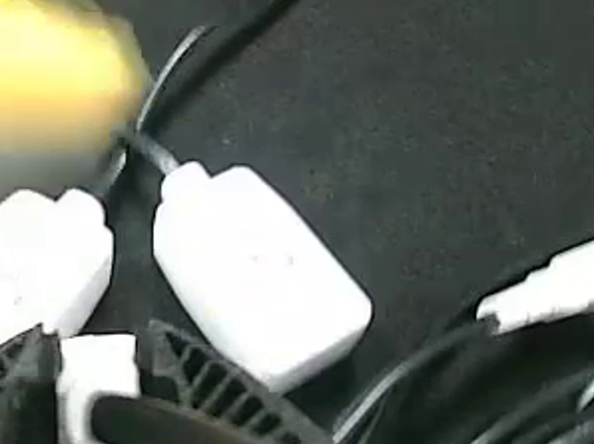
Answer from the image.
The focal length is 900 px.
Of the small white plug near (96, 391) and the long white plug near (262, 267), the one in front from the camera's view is the small white plug.
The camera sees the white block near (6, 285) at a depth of 18.8 cm.
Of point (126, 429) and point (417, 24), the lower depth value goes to point (126, 429).
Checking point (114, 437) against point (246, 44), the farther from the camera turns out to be point (246, 44).
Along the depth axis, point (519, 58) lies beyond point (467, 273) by 4.7 cm.
